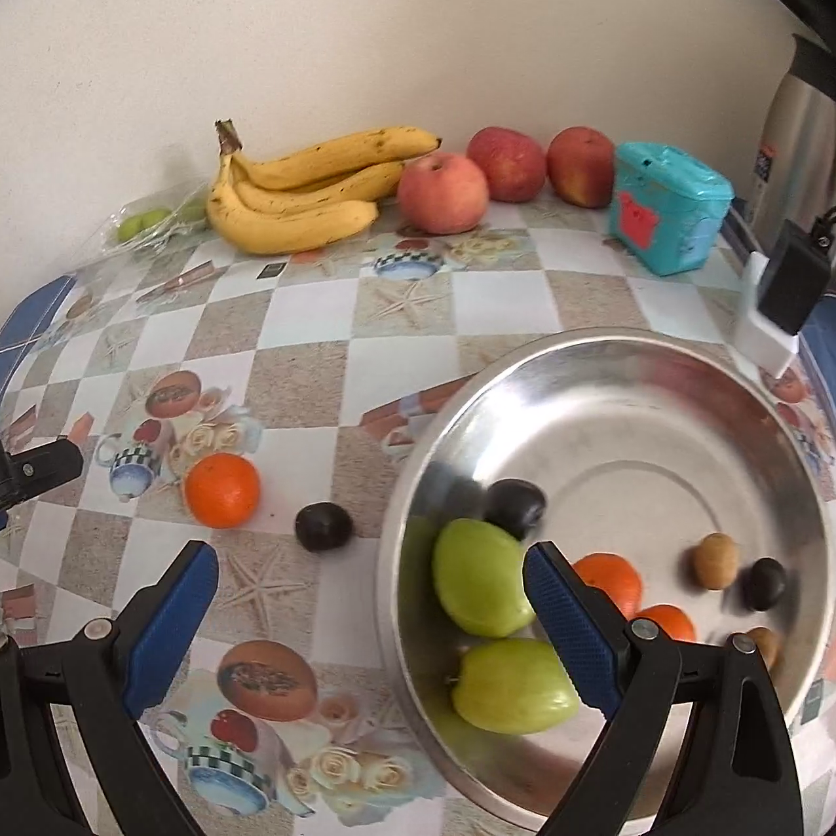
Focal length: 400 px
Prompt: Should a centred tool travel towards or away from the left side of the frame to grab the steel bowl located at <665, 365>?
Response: Away from

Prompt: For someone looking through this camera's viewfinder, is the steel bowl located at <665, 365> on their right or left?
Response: Right

